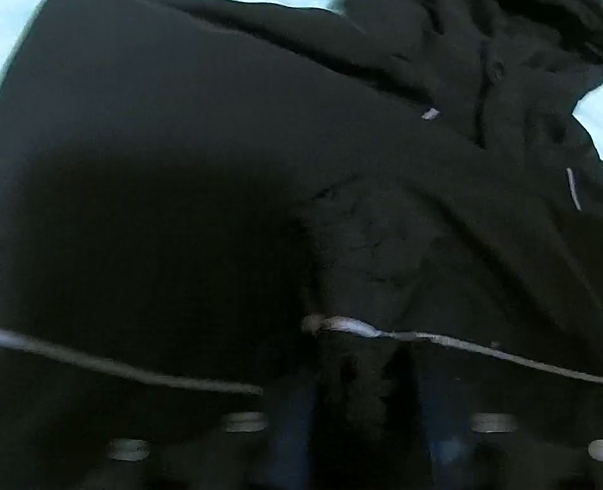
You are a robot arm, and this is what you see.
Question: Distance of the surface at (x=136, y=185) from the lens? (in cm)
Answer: 12.6

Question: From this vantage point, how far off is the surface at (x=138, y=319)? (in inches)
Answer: 4.6

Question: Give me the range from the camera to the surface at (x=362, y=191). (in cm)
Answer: 14.6

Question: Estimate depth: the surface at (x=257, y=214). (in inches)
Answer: 5.4

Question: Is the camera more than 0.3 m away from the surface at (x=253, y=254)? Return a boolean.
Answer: false

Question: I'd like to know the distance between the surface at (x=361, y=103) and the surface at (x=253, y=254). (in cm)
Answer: 8.1

